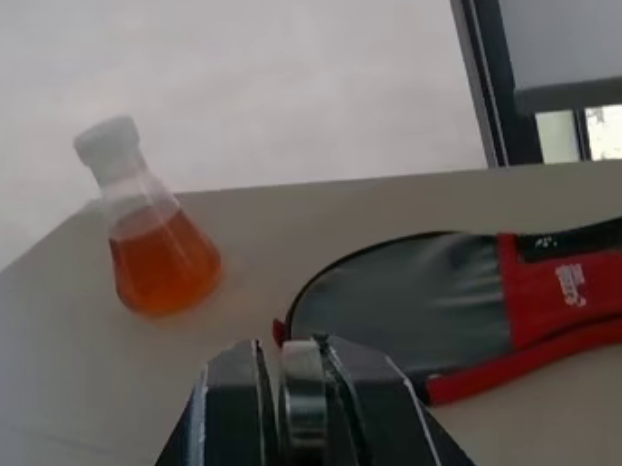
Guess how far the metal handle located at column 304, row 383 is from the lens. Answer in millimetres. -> 81 mm
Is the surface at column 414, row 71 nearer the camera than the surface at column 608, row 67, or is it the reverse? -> the surface at column 608, row 67
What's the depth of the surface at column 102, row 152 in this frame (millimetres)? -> 602 mm
